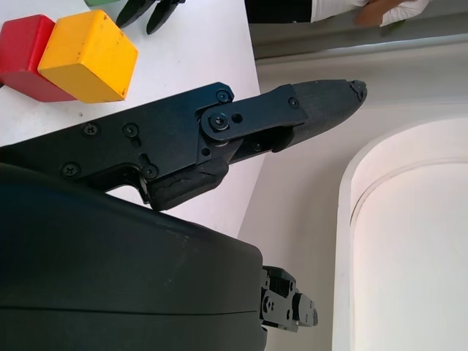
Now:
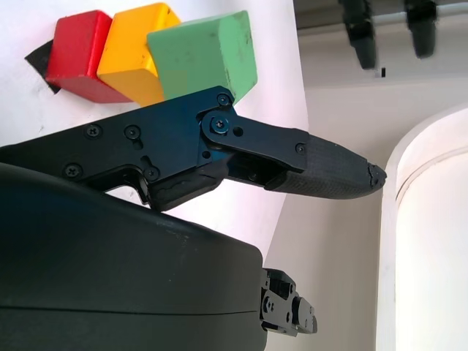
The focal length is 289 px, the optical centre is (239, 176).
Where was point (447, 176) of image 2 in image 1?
[398, 190]
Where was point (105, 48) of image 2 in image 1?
[47, 47]
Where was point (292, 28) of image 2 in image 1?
[248, 54]
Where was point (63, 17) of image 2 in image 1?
[10, 20]
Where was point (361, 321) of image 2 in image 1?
[323, 332]
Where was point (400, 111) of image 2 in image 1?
[355, 133]
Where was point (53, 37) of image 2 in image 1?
out of view
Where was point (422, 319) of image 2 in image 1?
[379, 325]
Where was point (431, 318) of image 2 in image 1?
[387, 324]
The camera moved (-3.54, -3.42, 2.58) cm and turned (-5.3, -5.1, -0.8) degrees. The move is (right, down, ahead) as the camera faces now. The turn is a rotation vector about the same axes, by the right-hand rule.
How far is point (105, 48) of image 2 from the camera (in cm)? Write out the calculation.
Same point in image 1: (47, 47)
Lens distortion: small
Corrected for the turn = (47, 47) rotated by (5.3, 5.1, 0.8) degrees = (76, 19)
Parallax in x = 76 − 105 = -29 px
Pixels from centre = 76 − 239 = -163 px
Depth = (focal length × move right − pixels from centre × move ahead) / parallax = (289 × (-3.54) − (-163) × 2.58) / (-29) = (-1023.06 − (-420.54)) / (-29) = -602.52 / (-29) = 20.8 cm
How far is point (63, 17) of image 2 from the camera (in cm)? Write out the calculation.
Same point in image 1: (10, 20)
Lens distortion: small
Corrected for the turn = (10, 20) rotated by (5.3, 5.1, 0.8) degrees = (41, -8)
Parallax in y = -8 − 17 = -25 px
Pixels from centre = -8 − 176 = -184 px
Depth = (focal length × move down − pixels from centre × move ahead) / parallax = (289 × (-3.42) − (-184) × 2.58) / (-25) = (-988.38 − (-474.72)) / (-25) = -513.66 / (-25) = 20.5 cm
